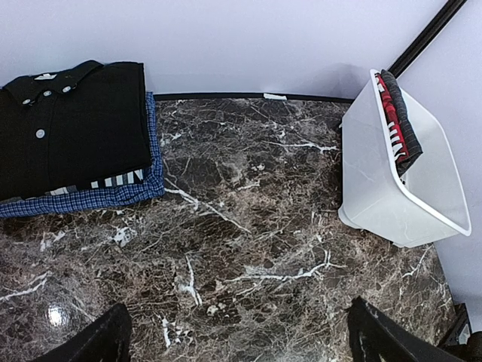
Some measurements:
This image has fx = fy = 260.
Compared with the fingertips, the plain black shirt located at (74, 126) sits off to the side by 20.3 centimetres left.
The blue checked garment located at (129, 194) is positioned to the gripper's left.
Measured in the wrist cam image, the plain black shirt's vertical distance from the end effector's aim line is 3.9 centimetres up.
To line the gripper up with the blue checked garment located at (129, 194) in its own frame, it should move 14.6 centimetres left and 6.3 centimetres down.
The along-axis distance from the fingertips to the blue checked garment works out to 23.4 centimetres.
